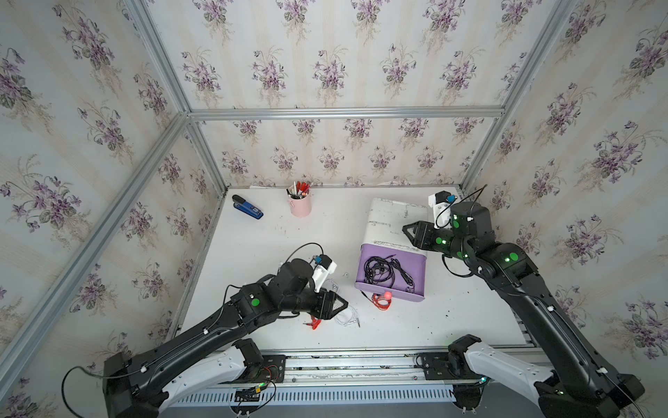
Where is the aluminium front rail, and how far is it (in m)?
(305, 366), 0.763 m
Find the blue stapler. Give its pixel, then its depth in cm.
(240, 204), 111.8 cm
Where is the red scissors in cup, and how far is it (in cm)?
(303, 187), 106.2 cm
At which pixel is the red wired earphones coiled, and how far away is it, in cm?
(383, 302), 88.0 cm
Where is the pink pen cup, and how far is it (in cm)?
(299, 208), 112.3 cm
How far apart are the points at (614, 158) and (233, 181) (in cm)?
133.2
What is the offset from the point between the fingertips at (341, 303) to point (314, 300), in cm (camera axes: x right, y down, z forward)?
-6.6, -3.9, -8.1
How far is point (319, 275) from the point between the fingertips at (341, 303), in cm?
11.2
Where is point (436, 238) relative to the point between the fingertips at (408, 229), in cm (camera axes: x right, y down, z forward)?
3.2, 1.2, -11.2
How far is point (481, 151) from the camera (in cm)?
110.6
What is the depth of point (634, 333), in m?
0.58
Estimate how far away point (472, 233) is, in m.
0.49
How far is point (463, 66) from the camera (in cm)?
87.4
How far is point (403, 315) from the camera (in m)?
0.85
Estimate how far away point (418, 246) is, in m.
0.60
